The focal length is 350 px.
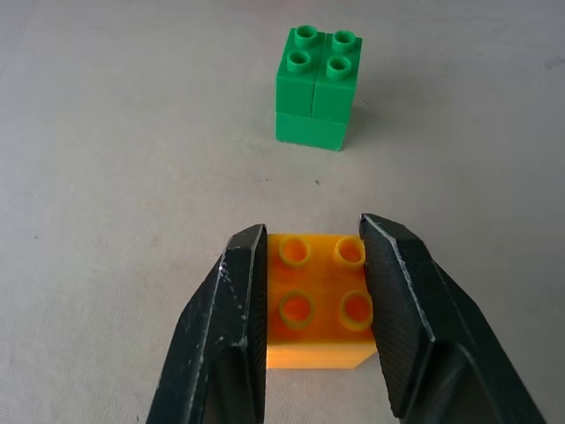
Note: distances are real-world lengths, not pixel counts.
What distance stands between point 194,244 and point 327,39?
0.325 feet

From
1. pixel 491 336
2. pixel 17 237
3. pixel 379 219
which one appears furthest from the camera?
pixel 17 237

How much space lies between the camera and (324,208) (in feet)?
0.46

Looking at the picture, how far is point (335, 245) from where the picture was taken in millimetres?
105

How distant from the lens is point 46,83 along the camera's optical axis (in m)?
0.17

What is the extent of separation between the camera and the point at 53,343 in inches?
4.47

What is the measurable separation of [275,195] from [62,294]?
86mm

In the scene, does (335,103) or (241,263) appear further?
(335,103)

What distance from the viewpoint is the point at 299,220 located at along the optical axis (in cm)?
13.6

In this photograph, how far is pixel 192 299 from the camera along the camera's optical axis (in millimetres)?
71

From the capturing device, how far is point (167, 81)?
17.2 centimetres

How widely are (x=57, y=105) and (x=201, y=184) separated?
0.08 m

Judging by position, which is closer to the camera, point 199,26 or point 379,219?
point 379,219

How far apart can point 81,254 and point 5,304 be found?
0.03 metres

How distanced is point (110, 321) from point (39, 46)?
15.5 cm

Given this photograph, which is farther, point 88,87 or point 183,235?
point 88,87

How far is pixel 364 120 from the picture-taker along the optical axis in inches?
6.46

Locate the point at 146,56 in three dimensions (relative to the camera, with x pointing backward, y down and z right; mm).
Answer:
(-180, -81, -71)

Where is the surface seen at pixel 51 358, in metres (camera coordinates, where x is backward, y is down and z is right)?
(-0.111, 0.047, -0.075)

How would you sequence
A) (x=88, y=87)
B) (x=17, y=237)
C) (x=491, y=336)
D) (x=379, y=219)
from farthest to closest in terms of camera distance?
(x=88, y=87) → (x=17, y=237) → (x=379, y=219) → (x=491, y=336)

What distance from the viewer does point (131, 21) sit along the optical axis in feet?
0.63

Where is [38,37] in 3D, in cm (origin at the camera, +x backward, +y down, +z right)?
(-18.3, -9.4, -13.0)

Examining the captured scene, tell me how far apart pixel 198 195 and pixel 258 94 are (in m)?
0.06
